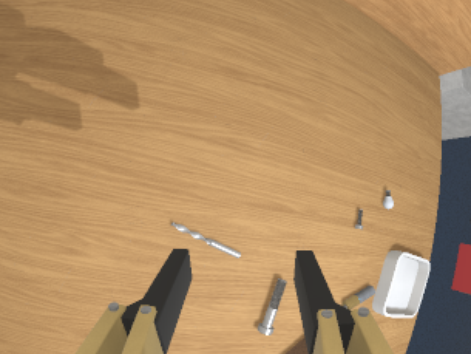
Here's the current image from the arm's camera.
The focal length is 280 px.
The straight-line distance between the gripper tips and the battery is 39.1 centimetres.
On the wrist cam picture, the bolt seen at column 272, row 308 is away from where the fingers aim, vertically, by 19.4 centimetres down.
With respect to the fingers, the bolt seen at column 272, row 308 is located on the right.
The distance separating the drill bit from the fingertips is 22.1 centimetres.
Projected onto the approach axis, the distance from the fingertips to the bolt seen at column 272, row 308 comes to 18.7 centimetres.
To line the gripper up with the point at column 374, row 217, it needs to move 23.3 centimetres to the right.
